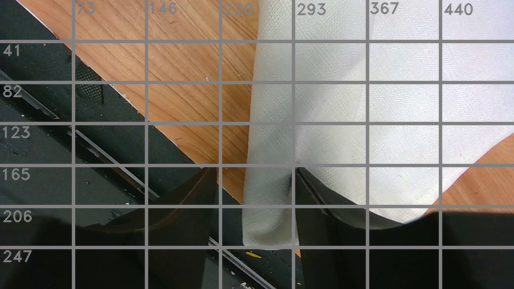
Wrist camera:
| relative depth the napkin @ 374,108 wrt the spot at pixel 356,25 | 31 mm. |
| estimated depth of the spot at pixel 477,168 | 183 mm. |
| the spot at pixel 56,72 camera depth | 141 mm. |
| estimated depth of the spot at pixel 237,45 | 135 mm. |
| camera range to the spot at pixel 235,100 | 143 mm. |
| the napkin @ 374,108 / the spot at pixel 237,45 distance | 90 mm. |
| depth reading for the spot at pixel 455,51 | 154 mm. |
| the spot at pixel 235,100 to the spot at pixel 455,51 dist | 135 mm. |
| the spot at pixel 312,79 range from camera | 129 mm. |
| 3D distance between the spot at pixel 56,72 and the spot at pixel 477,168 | 277 mm. |
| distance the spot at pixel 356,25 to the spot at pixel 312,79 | 34 mm. |
